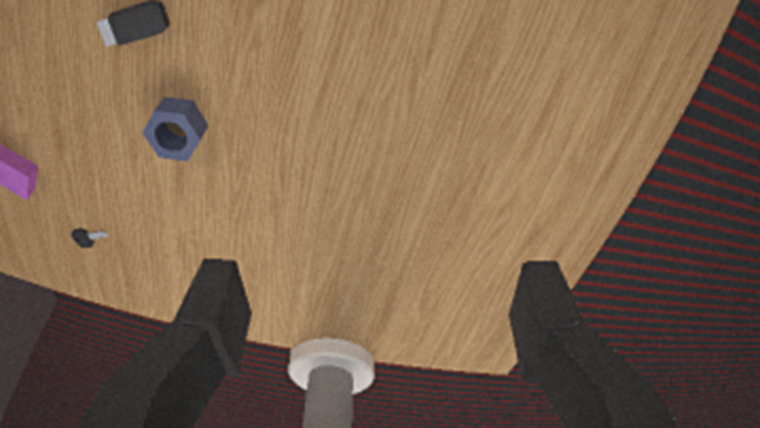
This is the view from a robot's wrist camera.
State whether the block at (5,168) appears left or right of the gripper.
left

Looking at the gripper, is the point at (280,79) off to its left or its right?
left

Along the tool's pointing axis, how far past the tip is the block at (5,168)?
7.6 inches

how far left-right is the nut at (170,138) relative to the hand
left by 6.1 inches

hmm, the plug... left of my hand or right?
left

Is the key within a radius of 7 inches around the gripper fingertips?
no

Looking at the gripper, is the point at (206,22) off to its left or its right?
left

